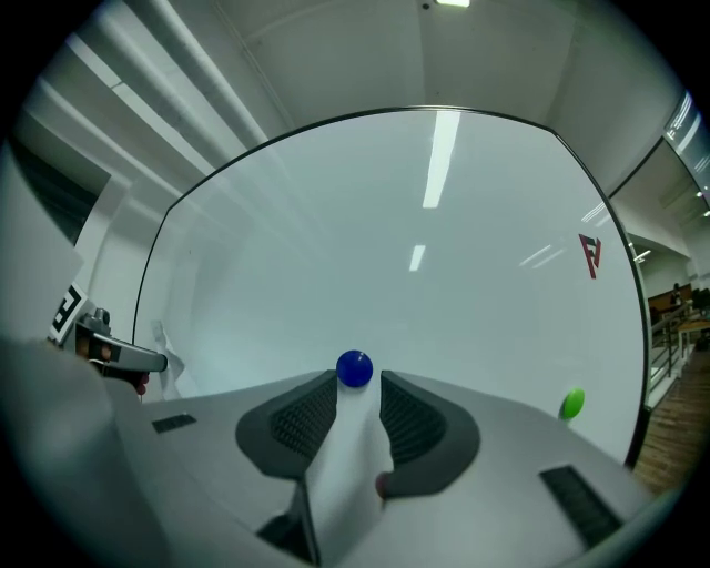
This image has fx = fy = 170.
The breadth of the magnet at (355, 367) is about 2.8 centimetres.
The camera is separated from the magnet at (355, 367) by 12.0 centimetres.
